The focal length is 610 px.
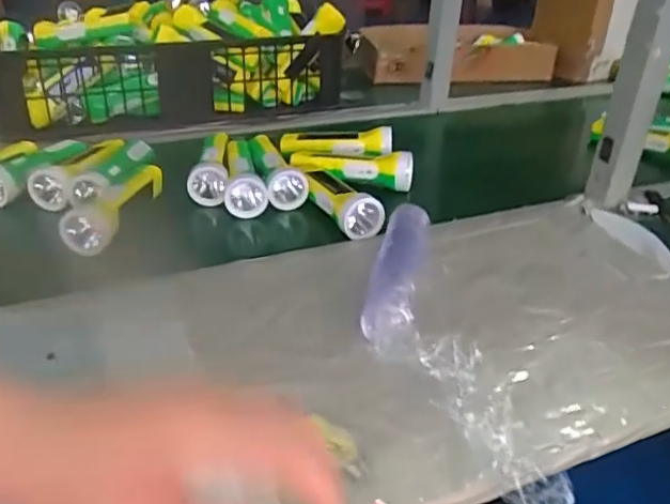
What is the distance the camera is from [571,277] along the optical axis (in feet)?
2.12

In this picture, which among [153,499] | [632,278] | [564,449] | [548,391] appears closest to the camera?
[153,499]

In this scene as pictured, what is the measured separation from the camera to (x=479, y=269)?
650 mm

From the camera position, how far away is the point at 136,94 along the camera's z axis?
3.189ft

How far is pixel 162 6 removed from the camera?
107.1 centimetres

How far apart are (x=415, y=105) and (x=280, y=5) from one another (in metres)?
0.31

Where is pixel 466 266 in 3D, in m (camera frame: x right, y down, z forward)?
(0.142, 0.016, 0.657)

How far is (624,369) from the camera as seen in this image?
52.9 centimetres

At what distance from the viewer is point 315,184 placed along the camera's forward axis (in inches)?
30.46

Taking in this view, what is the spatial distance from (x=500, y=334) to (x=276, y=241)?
329 mm

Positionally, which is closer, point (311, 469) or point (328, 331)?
point (311, 469)

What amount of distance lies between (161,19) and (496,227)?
71.8 centimetres

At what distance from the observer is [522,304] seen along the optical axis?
0.59 meters

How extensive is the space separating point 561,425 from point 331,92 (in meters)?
0.82

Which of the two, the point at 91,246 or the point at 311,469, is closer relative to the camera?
the point at 311,469

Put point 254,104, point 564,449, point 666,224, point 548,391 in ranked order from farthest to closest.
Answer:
point 254,104
point 666,224
point 548,391
point 564,449

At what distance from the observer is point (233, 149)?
87.7 centimetres

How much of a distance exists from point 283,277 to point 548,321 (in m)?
0.26

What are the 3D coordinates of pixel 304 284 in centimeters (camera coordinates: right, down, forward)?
(-3.2, 3.3, 61.8)

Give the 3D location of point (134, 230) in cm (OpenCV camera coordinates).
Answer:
(-27.0, -2.9, 81.8)

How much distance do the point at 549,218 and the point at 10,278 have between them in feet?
2.34

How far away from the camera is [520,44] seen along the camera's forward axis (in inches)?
51.96

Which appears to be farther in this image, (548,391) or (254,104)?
(254,104)
